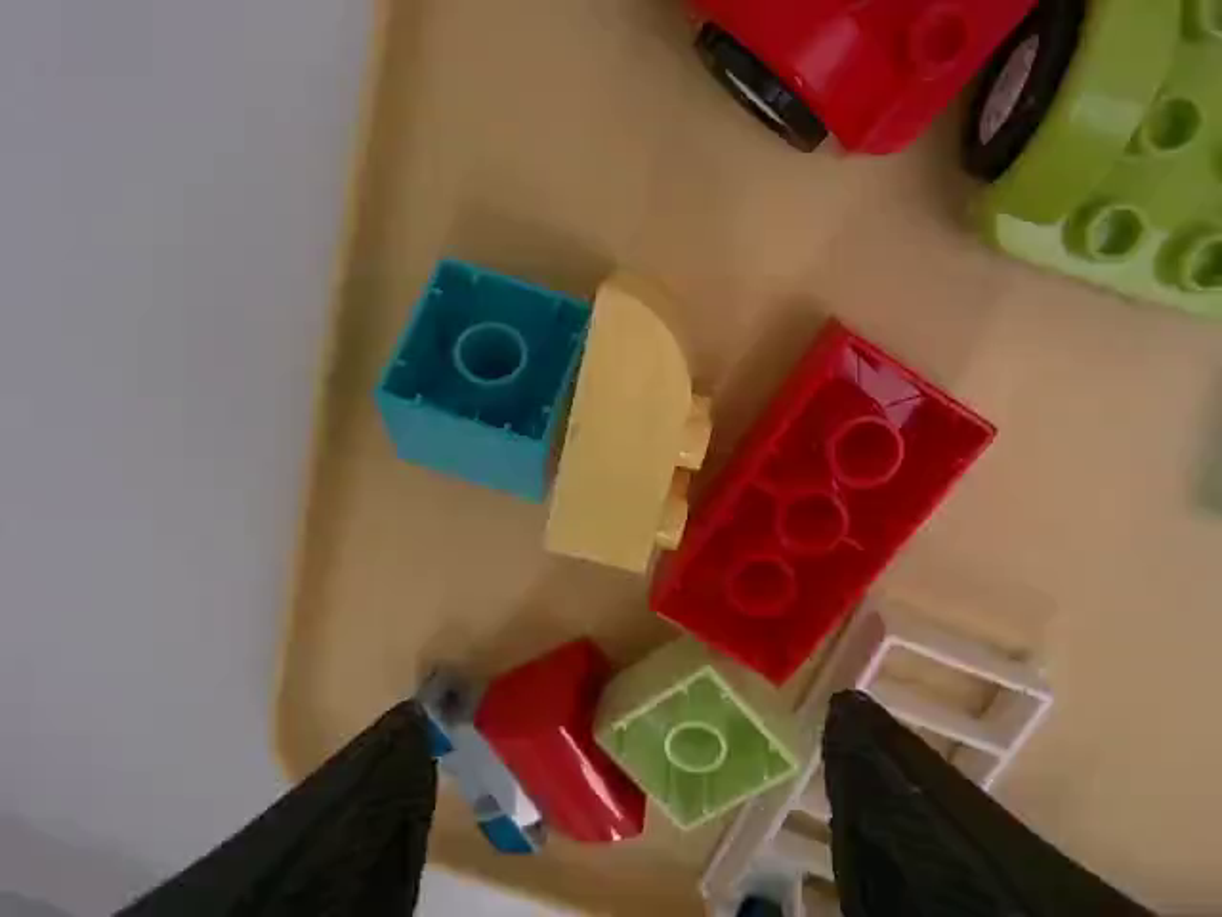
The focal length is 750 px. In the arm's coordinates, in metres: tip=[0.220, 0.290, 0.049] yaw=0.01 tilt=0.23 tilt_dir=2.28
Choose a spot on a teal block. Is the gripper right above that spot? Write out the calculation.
Teal block: at (461, 446)
Going straight down, the gripper lands at: (670, 566)
Gap right in the picture ≈ -0.039 m
Gap up in the picture ≈ 0.024 m
Picture right, in the arm's axes = (cos(yaw), sin(yaw)) = (cos(0.01), sin(0.01)) = (1.000, 0.010)
Picture up, in the arm's axes = (-sin(yaw), cos(yaw)) = (-0.010, 1.000)
Move = gap right × picture right + gap up × picture up = -0.039 × (1.000, 0.010) + 0.024 × (-0.010, 1.000) = (-0.039, 0.024) m
Goal = tip + move = (0.220, 0.290) + (-0.039, 0.024) = (0.181, 0.314) m
Distance to move = √((-0.039)² + 0.024²) = 0.046 m
Lined up (within 0.02 m)? 0.046 ≥ 0.02, so no
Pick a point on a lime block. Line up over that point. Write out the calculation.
Lime block: at (697, 734)
Going straight down, the gripper lands at: (670, 566)
Gap right in the picture ≈ 0.006 m
Gap up in the picture ≈ -0.042 m
Picture right, in the arm's axes = (cos(yaw), sin(yaw)) = (cos(0.01), sin(0.01)) = (1.000, 0.010)
Picture up, in the arm's axes = (-sin(yaw), cos(yaw)) = (-0.010, 1.000)
Move = gap right × picture right + gap up × picture up = 0.006 × (1.000, 0.010) + (-0.042) × (-0.010, 1.000) = (0.006, -0.042) m
Goal = tip + move = (0.220, 0.290) + (0.006, -0.042) = (0.226, 0.248) m
Distance to move = √(0.006² + (-0.042)²) = 0.042 m
Lined up before the move (within 0.02 m)? 0.042 ≥ 0.02, so no
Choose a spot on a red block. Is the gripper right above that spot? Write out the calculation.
Red block: at (821, 505)
Going straight down, the gripper lands at: (670, 566)
Gap right in the picture ≈ 0.028 m
Gap up in the picture ≈ 0.013 m
Picture right, in the arm's axes = (cos(yaw), sin(yaw)) = (cos(0.01), sin(0.01)) = (1.000, 0.010)
Picture up, in the arm's axes = (-sin(yaw), cos(yaw)) = (-0.010, 1.000)
Move = gap right × picture right + gap up × picture up = 0.028 × (1.000, 0.010) + 0.013 × (-0.010, 1.000) = (0.028, 0.013) m
Goal = tip + move = (0.220, 0.290) + (0.028, 0.013) = (0.248, 0.303) m
Distance to move = √(0.028² + 0.013²) = 0.031 m
Lined up (within 0.02 m)? 0.031 ≥ 0.02, so no
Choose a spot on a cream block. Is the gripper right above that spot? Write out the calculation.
Cream block: at (615, 440)
Going straight down, the gripper lands at: (670, 566)
Gap right in the picture ≈ -0.010 m
Gap up in the picture ≈ 0.027 m
Picture right, in the arm's axes = (cos(yaw), sin(yaw)) = (cos(0.01), sin(0.01)) = (1.000, 0.010)
Picture up, in the arm's axes = (-sin(yaw), cos(yaw)) = (-0.010, 1.000)
Move = gap right × picture right + gap up × picture up = -0.010 × (1.000, 0.010) + 0.027 × (-0.010, 1.000) = (-0.010, 0.027) m
Goal = tip + move = (0.220, 0.290) + (-0.010, 0.027) = (0.210, 0.317) m
Distance to move = √((-0.010)² + 0.027²) = 0.029 m
Lined up (within 0.02 m)? 0.029 ≥ 0.02, so no
